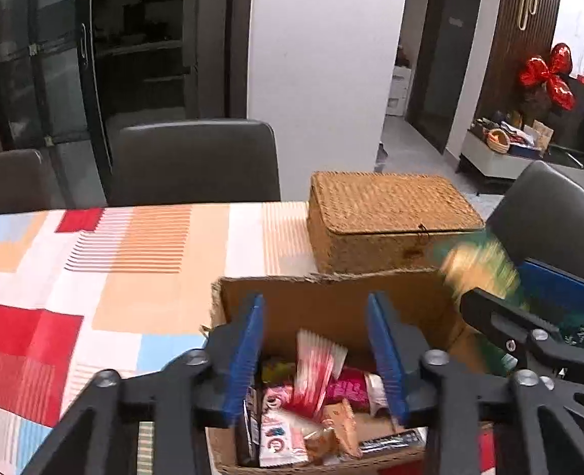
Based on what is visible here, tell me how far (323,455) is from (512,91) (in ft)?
9.05

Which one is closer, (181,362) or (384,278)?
(181,362)

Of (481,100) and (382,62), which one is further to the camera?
(481,100)

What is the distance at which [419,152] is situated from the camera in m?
2.60

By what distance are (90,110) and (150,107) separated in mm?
1960

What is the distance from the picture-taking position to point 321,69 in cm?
112.1

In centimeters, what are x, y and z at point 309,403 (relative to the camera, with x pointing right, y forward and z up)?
(1.5, 27.3, -16.2)

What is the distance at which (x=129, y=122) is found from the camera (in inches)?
110.38

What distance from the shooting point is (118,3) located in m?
2.21

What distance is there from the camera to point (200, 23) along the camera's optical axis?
1.12 metres

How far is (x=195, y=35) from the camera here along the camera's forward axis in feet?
3.83

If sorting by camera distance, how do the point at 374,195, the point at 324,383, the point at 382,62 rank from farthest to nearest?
the point at 382,62, the point at 374,195, the point at 324,383

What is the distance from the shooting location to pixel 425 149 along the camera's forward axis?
8.753 ft

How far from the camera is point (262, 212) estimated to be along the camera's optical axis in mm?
560

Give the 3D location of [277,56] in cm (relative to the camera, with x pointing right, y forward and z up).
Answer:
(-6.6, 106.6, 70.0)

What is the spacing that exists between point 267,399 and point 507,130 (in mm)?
2416

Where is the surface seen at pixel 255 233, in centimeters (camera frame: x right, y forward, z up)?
(-6.0, 51.7, 0.6)

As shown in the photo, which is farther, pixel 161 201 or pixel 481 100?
pixel 481 100

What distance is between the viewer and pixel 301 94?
118.4 cm

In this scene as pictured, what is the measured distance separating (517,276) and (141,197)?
684 mm

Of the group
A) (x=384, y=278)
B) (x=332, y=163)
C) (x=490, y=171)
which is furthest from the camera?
(x=490, y=171)

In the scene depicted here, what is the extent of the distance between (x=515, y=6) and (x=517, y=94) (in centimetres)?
76.7

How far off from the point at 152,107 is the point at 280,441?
340.6 centimetres
